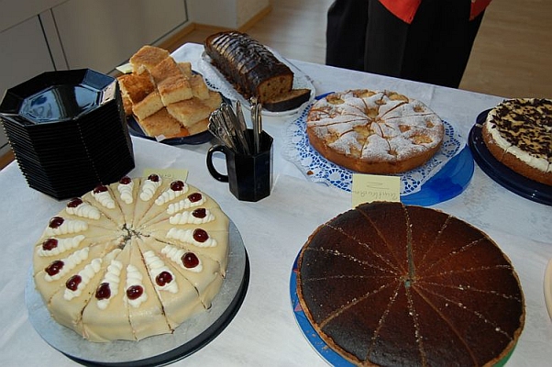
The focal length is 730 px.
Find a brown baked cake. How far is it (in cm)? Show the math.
Position in the image: (374, 131)
Edge pixels: (306, 124), (442, 139)
Span in the image = √((442 − 306)² + (139 − 124)²) = 137 px
Actual span ≈ 24.2 cm
Distance from the camera = focal length × actual span ÷ span in the image = 730 × 24.2 ÷ 137 = 128.9 cm
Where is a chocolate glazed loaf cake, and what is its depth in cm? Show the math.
Position in the image: (254, 71)
Edge pixels: (209, 36), (299, 105)
Span in the image = √((299 − 209)² + (105 − 36)²) = 113 px
Actual span ≈ 22.3 cm
Distance from the camera = focal length × actual span ÷ span in the image = 730 × 22.3 ÷ 113 = 144.1 cm
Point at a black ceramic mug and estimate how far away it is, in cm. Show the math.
Position in the image: (246, 169)
Edge pixels: (207, 156), (271, 178)
Span in the image = √((271 − 207)² + (178 − 156)²) = 68 px
Actual span ≈ 10.7 cm
Distance from the camera = focal length × actual span ÷ span in the image = 730 × 10.7 ÷ 68 = 114.9 cm
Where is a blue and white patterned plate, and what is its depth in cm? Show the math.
Position in the image: (409, 180)
Edge pixels: (284, 152), (469, 176)
Span in the image = √((469 − 284)² + (176 − 152)²) = 187 px
Actual span ≈ 31.9 cm
Distance from the camera = focal length × actual span ÷ span in the image = 730 × 31.9 ÷ 187 = 124.5 cm
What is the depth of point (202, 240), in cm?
98.8
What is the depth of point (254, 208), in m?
1.161
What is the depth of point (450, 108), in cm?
143.6
